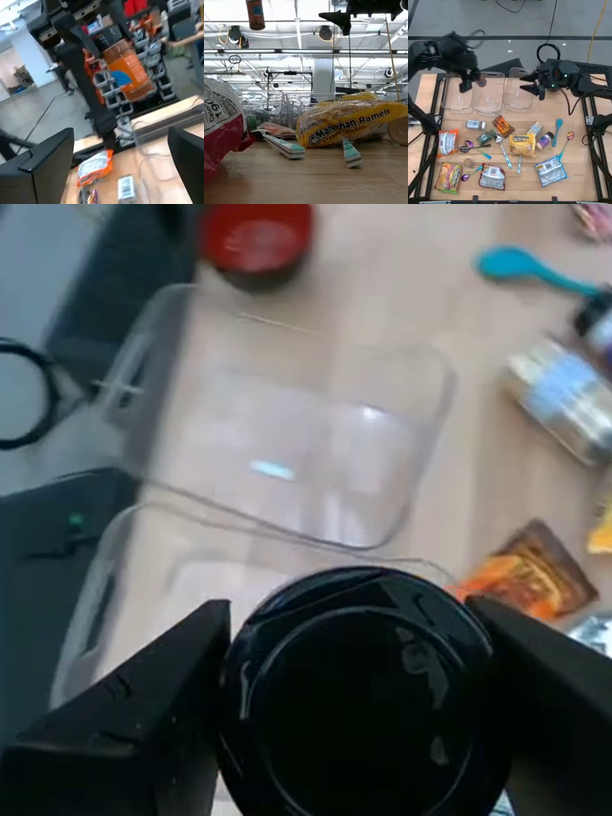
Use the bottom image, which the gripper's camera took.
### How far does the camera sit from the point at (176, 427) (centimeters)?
55.1

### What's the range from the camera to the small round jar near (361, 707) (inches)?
3.1

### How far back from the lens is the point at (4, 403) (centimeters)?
150.5

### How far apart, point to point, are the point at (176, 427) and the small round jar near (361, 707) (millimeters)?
502

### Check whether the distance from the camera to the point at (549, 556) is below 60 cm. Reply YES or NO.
YES.

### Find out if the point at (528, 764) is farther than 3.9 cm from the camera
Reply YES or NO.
YES.

